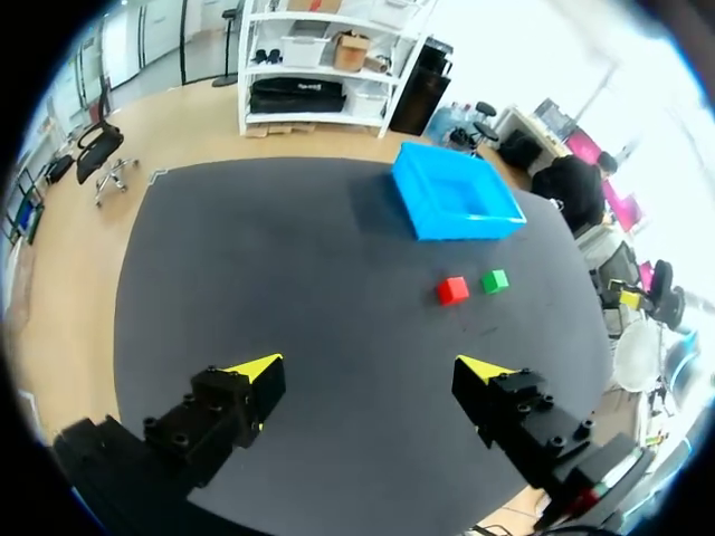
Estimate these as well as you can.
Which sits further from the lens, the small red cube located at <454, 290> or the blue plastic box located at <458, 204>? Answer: blue plastic box
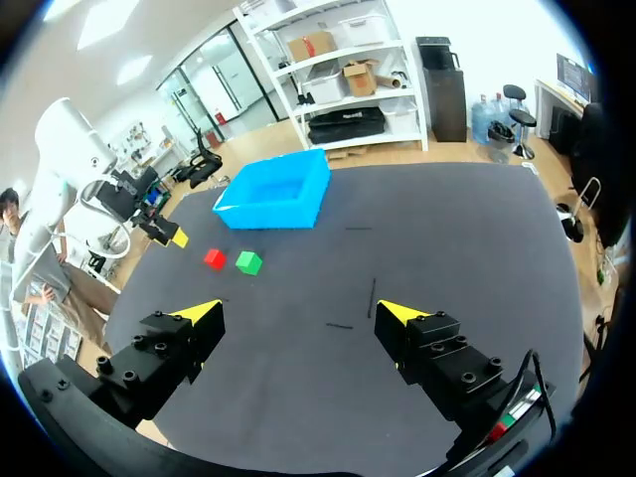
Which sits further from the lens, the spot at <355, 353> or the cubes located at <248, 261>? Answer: cubes located at <248, 261>
